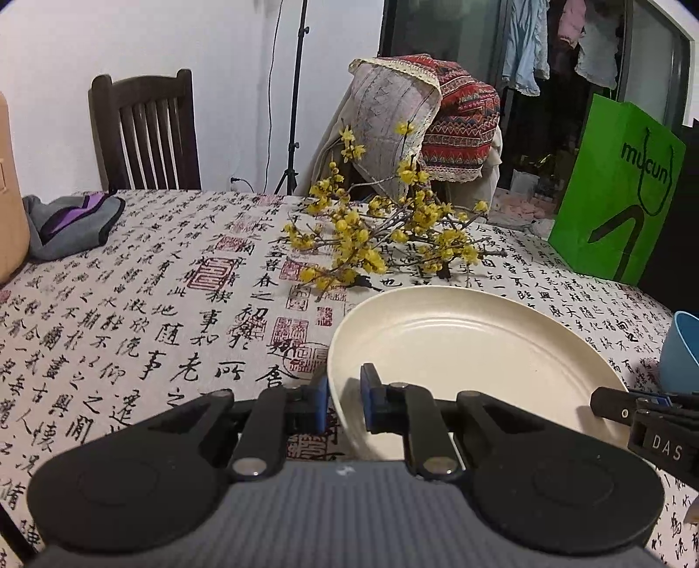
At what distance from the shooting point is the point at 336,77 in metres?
1.384

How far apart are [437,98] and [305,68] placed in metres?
0.906

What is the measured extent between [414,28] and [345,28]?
16.77 inches

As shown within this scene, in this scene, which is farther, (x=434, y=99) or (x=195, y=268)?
(x=434, y=99)

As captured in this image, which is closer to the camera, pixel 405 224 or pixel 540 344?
pixel 540 344

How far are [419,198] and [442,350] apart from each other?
0.181 metres

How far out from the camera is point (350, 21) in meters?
1.226

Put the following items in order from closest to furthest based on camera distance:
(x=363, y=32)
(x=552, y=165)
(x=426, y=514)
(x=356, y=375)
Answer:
1. (x=426, y=514)
2. (x=356, y=375)
3. (x=363, y=32)
4. (x=552, y=165)

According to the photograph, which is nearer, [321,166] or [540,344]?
[540,344]

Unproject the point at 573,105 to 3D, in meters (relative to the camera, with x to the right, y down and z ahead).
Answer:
(2.248, -1.833, 2.250)

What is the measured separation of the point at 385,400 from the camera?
0.332ft

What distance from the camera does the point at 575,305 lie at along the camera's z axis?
1.118 feet

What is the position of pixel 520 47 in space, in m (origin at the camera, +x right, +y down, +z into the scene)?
(1.320, -1.842, 1.685)

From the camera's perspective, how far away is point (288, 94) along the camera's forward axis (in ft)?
4.468

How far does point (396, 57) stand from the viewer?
2.747ft

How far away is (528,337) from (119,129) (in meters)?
0.823

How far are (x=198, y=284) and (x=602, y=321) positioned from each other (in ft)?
1.533

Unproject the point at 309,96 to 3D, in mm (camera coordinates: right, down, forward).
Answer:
(-178, -946, 1387)

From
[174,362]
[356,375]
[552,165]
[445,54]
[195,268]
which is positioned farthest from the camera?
[552,165]

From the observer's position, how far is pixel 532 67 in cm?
174.0

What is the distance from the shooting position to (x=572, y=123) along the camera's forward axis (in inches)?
104.68

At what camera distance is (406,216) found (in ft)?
1.123

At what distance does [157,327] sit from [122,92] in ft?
2.194
